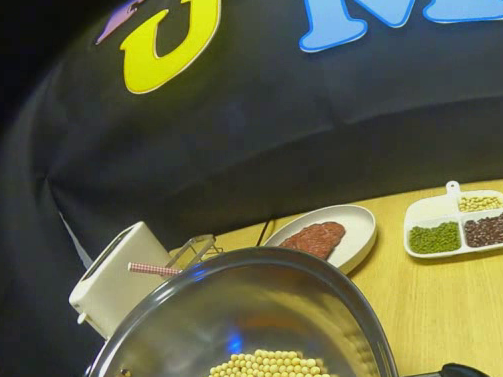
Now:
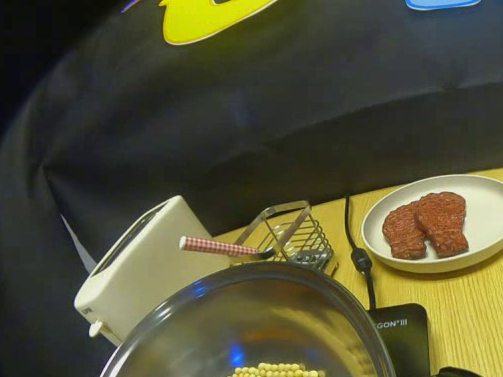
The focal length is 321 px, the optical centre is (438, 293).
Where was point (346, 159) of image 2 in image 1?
[267, 190]
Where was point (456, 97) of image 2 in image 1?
[347, 133]
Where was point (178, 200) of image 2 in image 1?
[141, 225]
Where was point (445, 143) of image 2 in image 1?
[343, 174]
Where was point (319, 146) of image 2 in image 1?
[245, 179]
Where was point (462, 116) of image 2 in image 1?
[354, 149]
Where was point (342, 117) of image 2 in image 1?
[259, 155]
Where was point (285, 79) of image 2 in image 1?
[216, 124]
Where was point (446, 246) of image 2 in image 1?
hidden
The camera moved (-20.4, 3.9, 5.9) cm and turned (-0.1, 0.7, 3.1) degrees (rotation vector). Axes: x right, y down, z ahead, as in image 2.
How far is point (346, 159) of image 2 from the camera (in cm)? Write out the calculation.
Same point in image 1: (267, 190)
Lens distortion: too large to triangulate
Depth by eye ~ 48.1 cm
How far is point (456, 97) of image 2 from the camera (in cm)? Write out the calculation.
Same point in image 1: (347, 133)
Lens distortion: too large to triangulate
Depth by eye ~ 40.7 cm
